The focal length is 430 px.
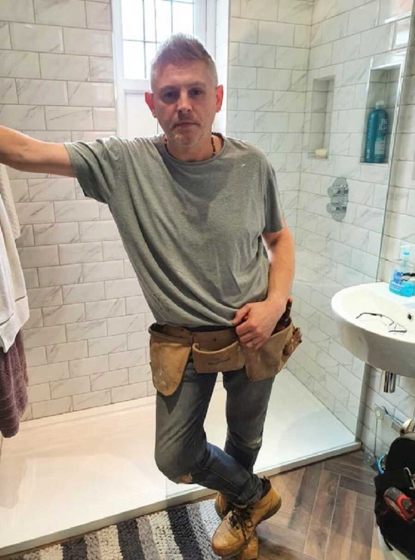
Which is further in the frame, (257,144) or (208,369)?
(257,144)

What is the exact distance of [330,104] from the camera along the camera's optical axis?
6.88 ft

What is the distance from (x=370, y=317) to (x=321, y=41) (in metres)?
1.35

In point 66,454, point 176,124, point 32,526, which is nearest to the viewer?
point 176,124

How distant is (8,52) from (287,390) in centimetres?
209

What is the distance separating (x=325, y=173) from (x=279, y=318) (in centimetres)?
114

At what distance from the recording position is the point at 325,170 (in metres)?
2.15

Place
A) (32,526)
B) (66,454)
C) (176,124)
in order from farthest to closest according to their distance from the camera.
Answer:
(66,454), (32,526), (176,124)

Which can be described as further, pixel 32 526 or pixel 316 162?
pixel 316 162

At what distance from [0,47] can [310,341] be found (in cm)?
199

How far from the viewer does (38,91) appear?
1.80 m

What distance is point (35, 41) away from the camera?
1748 millimetres

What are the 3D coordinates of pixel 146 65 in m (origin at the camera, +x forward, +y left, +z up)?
(2.12, 0.30, 1.05)

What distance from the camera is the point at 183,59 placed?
1.06 metres

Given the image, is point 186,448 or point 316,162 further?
point 316,162

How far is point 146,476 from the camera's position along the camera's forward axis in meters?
1.82

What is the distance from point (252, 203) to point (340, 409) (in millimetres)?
1425

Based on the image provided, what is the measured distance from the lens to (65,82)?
6.00ft

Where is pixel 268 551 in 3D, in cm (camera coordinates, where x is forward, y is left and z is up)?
(152, -22, -96)

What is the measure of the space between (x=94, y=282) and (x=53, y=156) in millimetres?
1173

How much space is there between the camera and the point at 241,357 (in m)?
1.25

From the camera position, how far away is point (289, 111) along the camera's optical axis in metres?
2.19

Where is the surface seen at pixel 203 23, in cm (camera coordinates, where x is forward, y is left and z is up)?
(211, 2, 125)
